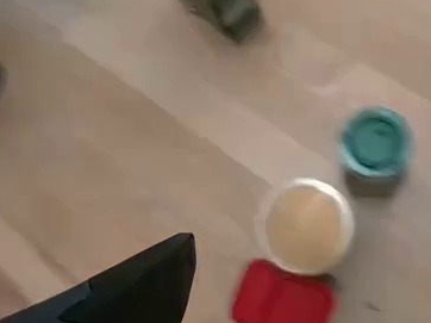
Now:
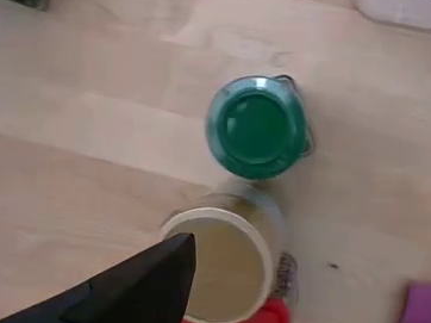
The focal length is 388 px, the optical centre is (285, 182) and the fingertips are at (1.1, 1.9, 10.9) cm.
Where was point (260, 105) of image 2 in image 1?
[383, 126]
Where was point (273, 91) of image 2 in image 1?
[395, 120]
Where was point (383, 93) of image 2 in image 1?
out of view
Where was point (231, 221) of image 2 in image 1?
[328, 192]
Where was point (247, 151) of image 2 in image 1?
[364, 151]
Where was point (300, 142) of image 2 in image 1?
[399, 160]
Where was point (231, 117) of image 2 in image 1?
[361, 127]
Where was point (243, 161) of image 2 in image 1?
[357, 157]
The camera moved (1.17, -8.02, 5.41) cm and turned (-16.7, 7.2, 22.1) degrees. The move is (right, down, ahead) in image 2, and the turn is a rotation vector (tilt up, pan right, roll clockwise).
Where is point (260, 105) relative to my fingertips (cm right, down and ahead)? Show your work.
In image 1: (383, 126)
Lens distortion: small
Without the rotation = (383, 126) rotated by (16.7, -7.2, -22.1) degrees = (287, -20)
Disparity in y = -20 - 105 = -125 px
Pixels from centre = -20 - 182 = -202 px
Depth = (focal length · move down - pixels from centre · move ahead) / disparity = (388 · (-8.02) - (-202) · 5.41) / (-125) = (-3111.76 - (-1092.82)) / (-125) = -2018.94 / (-125) = 16.2 cm
Right of the camera = (x - centre x) · depth / focal length = (260 - 285) · 16.2 / 388 = -1.0 cm
Down from the camera = (y - centre y) · depth / focal length = (105 - 182) · 16.2 / 388 = -3.2 cm
Offset = (right, down, depth) - fingertips = (-1.0, -3.2, 16.2) - (1.1, 1.9, 10.9) = (-2.1, -5.1, 5.3) cm
Between the fingers? no
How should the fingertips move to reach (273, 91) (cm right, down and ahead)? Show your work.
In image 1: (395, 120)
Lens distortion: small
Without the rotation = (395, 120) rotated by (16.7, -7.2, -22.1) degrees = (297, -32)
Disparity in y = -32 - 91 = -123 px
Pixels from centre = -32 - 182 = -214 px
Depth = (focal length · move down - pixels from centre · move ahead) / disparity = (388 · (-8.02) - (-214) · 5.41) / (-123) = (-3111.76 - (-1157.74)) / (-123) = -1954.02 / (-123) = 15.9 cm
Right of the camera = (x - centre x) · depth / focal length = (273 - 285) · 15.9 / 388 = -0.5 cm
Down from the camera = (y - centre y) · depth / focal length = (91 - 182) · 15.9 / 388 = -3.7 cm
Offset = (right, down, depth) - fingertips = (-0.5, -3.7, 15.9) - (1.1, 1.9, 10.9) = (-1.6, -5.6, 5.0) cm
Between the fingers? no
